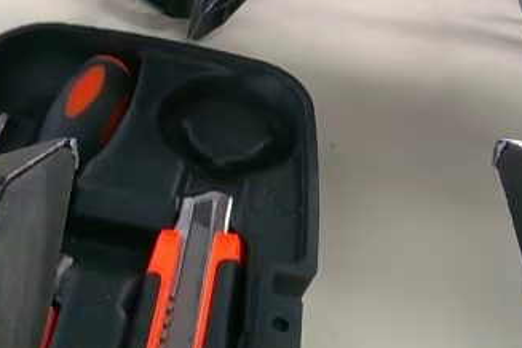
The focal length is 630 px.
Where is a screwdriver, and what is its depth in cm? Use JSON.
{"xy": [87, 110], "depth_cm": 24.5}
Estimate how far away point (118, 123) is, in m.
0.252
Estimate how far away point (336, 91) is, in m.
0.285
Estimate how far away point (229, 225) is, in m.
0.218
